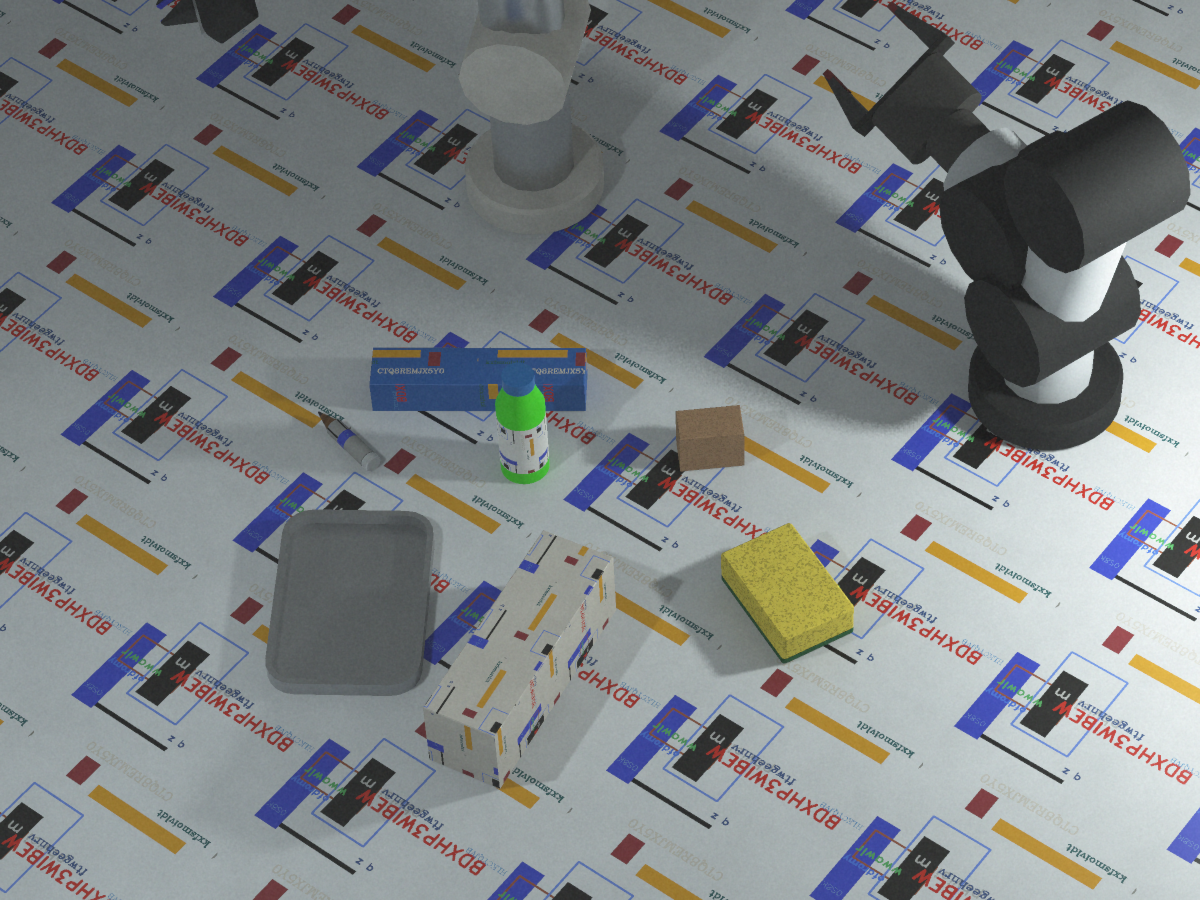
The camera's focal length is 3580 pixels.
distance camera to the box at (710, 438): 3.3 m
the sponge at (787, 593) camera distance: 3.2 m
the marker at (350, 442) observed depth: 3.4 m
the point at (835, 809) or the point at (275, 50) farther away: the point at (275, 50)
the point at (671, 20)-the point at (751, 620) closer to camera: the point at (751, 620)
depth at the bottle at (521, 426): 3.3 m
